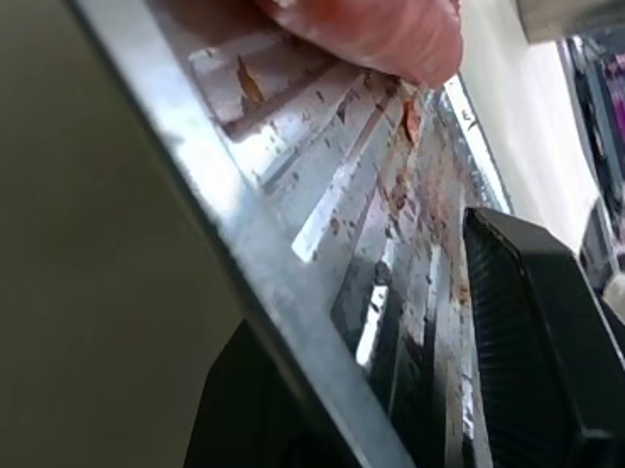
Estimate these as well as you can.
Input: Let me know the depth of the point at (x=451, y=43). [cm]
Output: 11.5cm
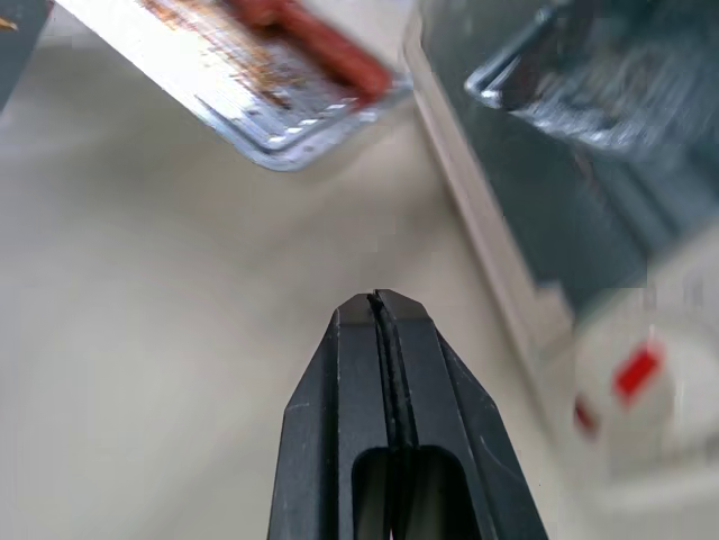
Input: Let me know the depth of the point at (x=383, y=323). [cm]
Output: 7.7cm
